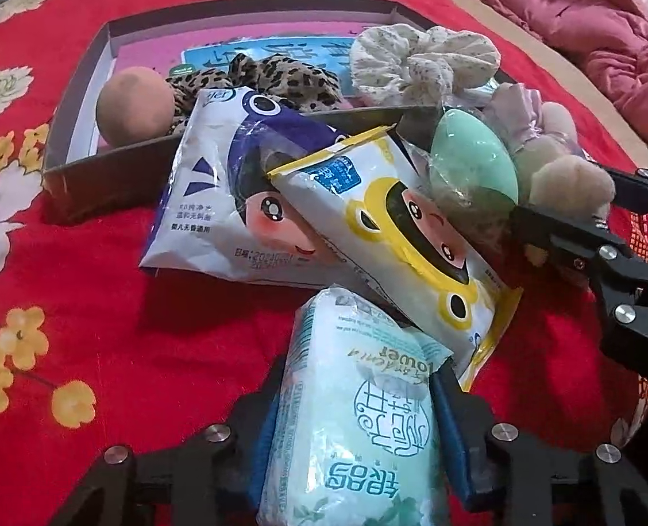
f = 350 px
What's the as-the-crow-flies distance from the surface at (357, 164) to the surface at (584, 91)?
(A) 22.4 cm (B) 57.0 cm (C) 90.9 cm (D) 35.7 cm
B
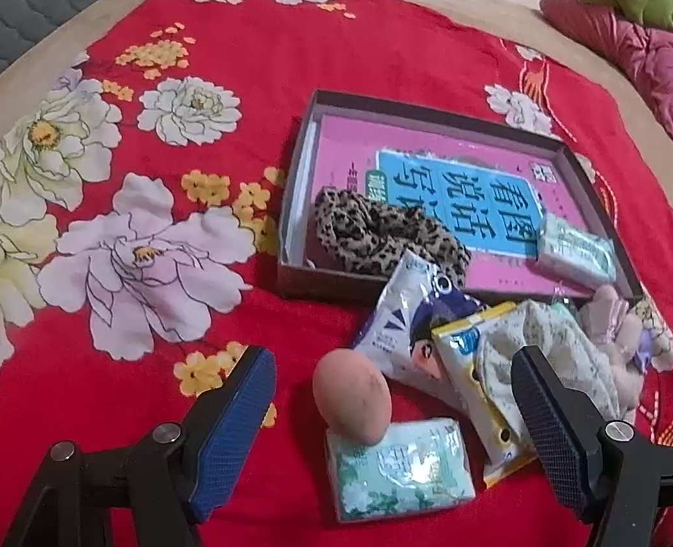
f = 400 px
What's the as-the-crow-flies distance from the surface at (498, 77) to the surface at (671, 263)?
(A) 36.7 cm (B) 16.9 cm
A
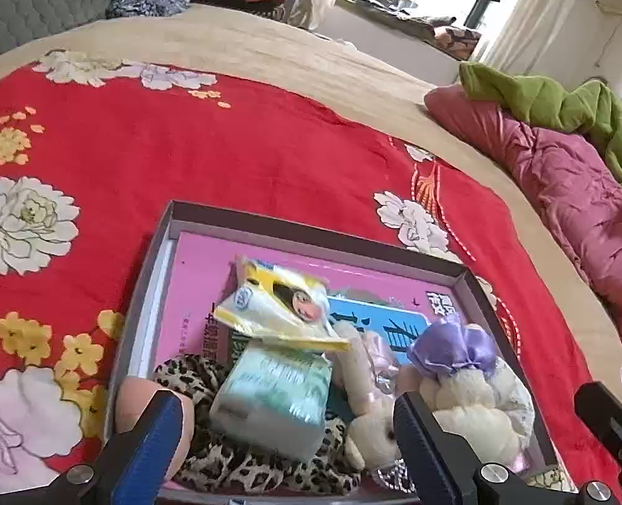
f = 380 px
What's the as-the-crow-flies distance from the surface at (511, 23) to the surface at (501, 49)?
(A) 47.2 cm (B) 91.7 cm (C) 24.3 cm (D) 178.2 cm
C
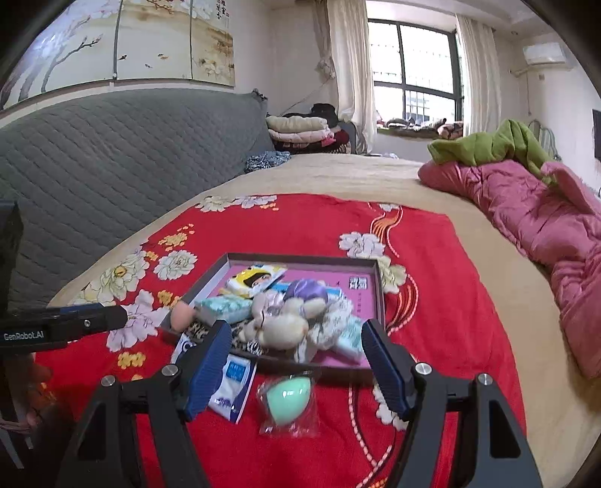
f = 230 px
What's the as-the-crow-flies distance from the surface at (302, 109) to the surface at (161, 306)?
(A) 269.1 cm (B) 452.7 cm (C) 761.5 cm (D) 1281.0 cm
A
